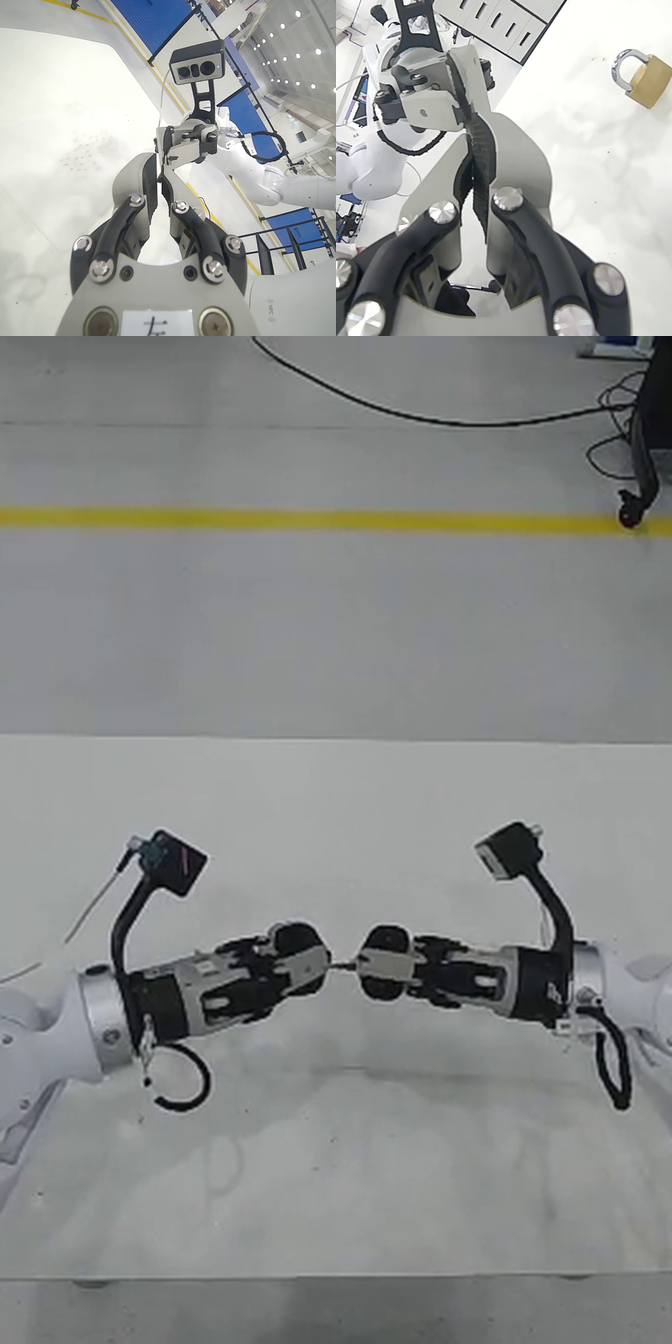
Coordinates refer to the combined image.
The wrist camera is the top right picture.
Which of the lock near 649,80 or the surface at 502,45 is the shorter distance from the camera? the lock near 649,80
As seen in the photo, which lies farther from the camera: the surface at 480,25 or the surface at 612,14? the surface at 480,25
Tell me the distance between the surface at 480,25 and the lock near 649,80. 187.7 centimetres
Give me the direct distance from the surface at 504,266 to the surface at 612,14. 42.8 centimetres
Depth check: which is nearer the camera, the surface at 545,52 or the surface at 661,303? the surface at 661,303
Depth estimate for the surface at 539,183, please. 10.1 centimetres
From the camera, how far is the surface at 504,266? 9.6 centimetres
